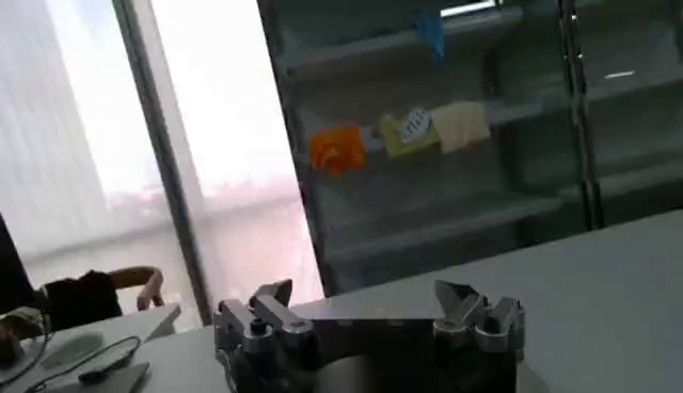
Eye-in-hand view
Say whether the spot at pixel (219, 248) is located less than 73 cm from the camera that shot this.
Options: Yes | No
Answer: No
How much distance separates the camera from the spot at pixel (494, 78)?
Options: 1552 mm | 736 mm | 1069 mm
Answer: 1552 mm
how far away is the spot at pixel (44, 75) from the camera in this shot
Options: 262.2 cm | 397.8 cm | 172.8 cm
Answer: 172.8 cm
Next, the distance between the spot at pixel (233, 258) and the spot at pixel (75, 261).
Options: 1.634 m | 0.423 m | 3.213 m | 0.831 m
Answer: 0.831 m
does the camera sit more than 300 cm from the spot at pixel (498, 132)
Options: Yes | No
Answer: No
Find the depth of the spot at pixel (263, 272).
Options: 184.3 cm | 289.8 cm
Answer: 184.3 cm
